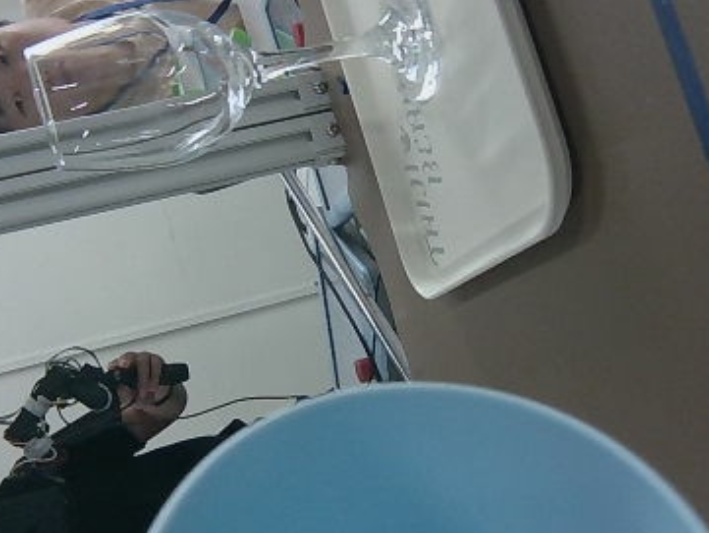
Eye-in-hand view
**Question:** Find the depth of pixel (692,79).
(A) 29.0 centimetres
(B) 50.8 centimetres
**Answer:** (A) 29.0 centimetres

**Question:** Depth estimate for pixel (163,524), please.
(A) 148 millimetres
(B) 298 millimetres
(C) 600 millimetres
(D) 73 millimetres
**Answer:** (A) 148 millimetres

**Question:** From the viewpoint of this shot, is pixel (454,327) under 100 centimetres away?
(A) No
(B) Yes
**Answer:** (B) Yes

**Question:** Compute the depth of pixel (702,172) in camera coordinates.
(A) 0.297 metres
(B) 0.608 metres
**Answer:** (A) 0.297 metres

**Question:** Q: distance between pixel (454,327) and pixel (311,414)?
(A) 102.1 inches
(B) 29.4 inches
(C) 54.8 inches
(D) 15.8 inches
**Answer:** (D) 15.8 inches

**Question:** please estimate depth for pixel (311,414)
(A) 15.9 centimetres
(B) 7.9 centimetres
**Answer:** (A) 15.9 centimetres

